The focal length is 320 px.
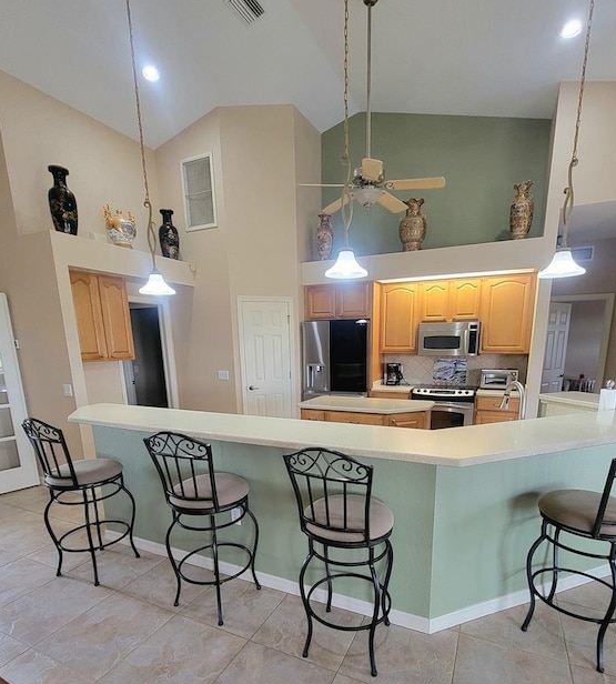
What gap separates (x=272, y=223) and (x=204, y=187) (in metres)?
0.97

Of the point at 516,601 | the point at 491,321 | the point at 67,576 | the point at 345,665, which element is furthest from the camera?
the point at 491,321

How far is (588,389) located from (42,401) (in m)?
7.70

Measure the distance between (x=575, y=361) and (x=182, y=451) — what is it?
6933 millimetres

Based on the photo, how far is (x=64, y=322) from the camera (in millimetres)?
3051

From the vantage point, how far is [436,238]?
4221 mm

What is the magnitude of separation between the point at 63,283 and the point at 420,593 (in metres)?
3.60

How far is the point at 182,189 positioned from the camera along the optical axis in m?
4.26

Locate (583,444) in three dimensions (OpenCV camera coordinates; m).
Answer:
(1.34, 0.50, 1.53)

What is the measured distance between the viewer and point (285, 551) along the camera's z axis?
1.93 metres

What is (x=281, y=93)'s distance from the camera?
3.81 metres

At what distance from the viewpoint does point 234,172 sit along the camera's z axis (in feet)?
13.2

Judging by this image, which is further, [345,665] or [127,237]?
[127,237]

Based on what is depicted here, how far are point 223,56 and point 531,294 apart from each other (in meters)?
4.08

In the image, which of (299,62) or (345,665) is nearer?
(345,665)

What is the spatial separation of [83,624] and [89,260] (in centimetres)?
283

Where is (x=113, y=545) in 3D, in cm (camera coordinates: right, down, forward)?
(-144, 152, 246)

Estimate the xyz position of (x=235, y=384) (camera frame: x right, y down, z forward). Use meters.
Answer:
(-0.91, 0.55, 4.19)

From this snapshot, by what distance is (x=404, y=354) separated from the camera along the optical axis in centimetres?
452

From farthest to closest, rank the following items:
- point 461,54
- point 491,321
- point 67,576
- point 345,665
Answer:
1. point 491,321
2. point 461,54
3. point 67,576
4. point 345,665

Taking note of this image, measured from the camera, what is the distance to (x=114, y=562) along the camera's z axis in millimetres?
2276

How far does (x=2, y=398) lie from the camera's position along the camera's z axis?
3386 mm

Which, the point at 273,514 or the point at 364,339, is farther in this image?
the point at 364,339
